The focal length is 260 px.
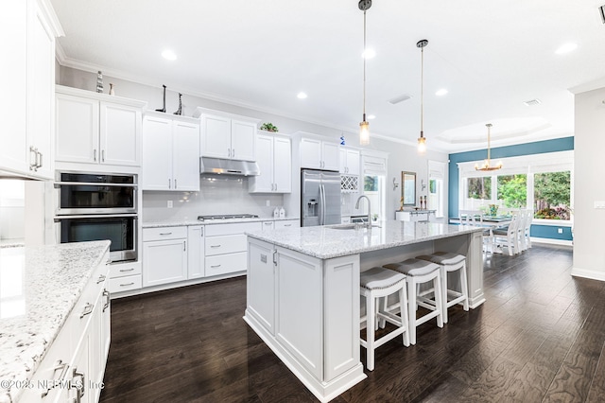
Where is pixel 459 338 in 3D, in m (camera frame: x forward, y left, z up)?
(2.34, -1.39, -1.21)

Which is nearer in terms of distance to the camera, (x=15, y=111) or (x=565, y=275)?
(x=15, y=111)

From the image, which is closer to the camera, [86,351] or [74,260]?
[86,351]

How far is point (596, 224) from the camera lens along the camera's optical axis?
3.92m

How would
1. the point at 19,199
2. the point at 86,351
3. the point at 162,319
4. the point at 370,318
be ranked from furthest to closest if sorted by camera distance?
the point at 162,319 > the point at 19,199 > the point at 370,318 > the point at 86,351

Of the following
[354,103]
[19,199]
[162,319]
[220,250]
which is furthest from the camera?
[354,103]

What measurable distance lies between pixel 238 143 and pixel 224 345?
9.69ft

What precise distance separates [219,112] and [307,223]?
2.39 m

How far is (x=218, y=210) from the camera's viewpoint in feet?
14.6

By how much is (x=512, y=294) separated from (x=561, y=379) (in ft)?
5.91

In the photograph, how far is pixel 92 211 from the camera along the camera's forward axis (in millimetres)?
2998

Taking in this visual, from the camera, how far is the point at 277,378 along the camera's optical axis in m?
1.84

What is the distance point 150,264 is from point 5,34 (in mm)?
2782

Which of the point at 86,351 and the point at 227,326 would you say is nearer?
the point at 86,351

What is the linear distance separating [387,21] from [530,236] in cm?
773

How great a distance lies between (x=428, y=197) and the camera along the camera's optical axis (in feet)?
27.4

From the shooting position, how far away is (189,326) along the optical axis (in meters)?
2.57

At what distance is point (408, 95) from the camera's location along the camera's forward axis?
4352 mm

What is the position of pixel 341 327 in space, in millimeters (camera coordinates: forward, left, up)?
(1745, -259, -832)

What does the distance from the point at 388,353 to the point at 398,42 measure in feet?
10.1

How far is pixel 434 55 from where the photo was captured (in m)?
3.15

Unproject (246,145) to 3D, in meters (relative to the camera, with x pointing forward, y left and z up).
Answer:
(4.31, 0.92, 0.92)

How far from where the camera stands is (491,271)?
440 cm
